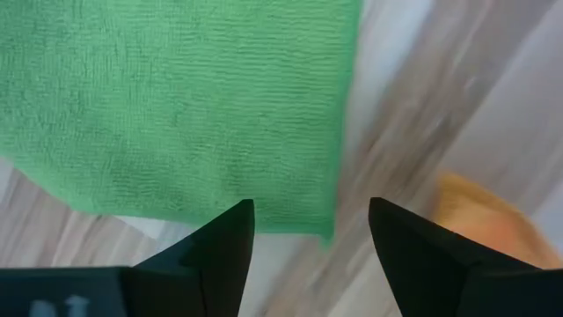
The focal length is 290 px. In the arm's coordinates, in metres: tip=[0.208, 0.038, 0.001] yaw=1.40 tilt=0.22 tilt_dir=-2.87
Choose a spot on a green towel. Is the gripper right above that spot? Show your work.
Green towel: pixel (172, 97)
Where the gripper would land: (310, 203)
Offset right in the picture ~ -0.056 m
Offset up in the picture ~ 0.044 m
Picture right, in the arm's axes = (cos(yaw), sin(yaw)) = (cos(1.40), sin(1.40)) = (0.170, 0.985)
Picture up, in the arm's axes = (-sin(yaw), cos(yaw)) = (-0.985, 0.170)
Move = offset right * picture right + offset up * picture up = -0.056 * (0.170, 0.985) + 0.044 * (-0.985, 0.170) = (-0.053, -0.048) m
Target = tip + move = (0.208, 0.038) + (-0.053, -0.048) = (0.155, -0.010) m
Length of the move = sqrt((-0.053)**2 + (-0.048)**2) = 0.072 m
Lined up (within 0.02 m)? 0.072 >= 0.02, so no
